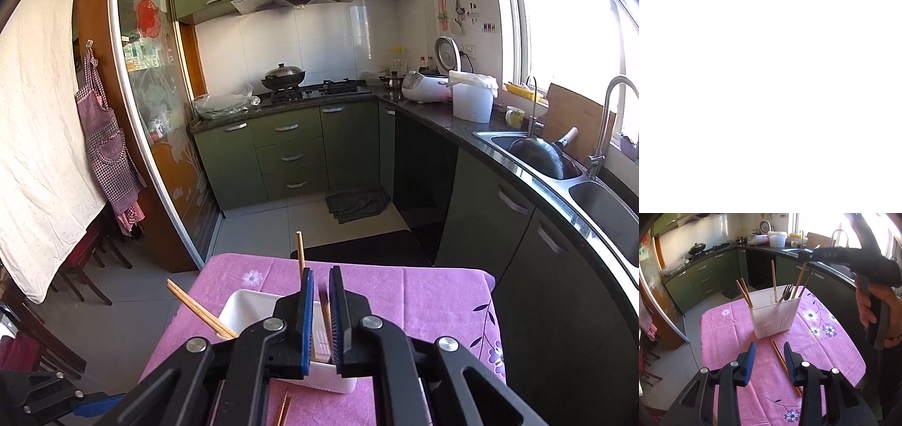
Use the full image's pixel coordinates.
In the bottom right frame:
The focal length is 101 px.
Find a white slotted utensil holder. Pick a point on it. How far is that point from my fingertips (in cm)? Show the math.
Where the fingertips would meet: pixel (769, 346), depth: about 13.1 cm
White slotted utensil holder: pixel (775, 317), depth: about 27.8 cm
Forward = object depth - fingertip depth = 27.8 - 13.1 = 14.7 cm
Right of the fingertips: about 1.7 cm
Down from the fingertips: about -4.2 cm
Total distance = sqrt(forward^2 + right^2 + down^2) = sqrt(14.7^2 + 1.7^2 + (-4.2)^2) = 15.4 cm
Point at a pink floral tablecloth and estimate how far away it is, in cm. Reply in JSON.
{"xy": [724, 337], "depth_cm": 35.1}
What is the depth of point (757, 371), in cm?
28.1
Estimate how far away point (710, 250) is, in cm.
120.5
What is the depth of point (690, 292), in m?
1.200
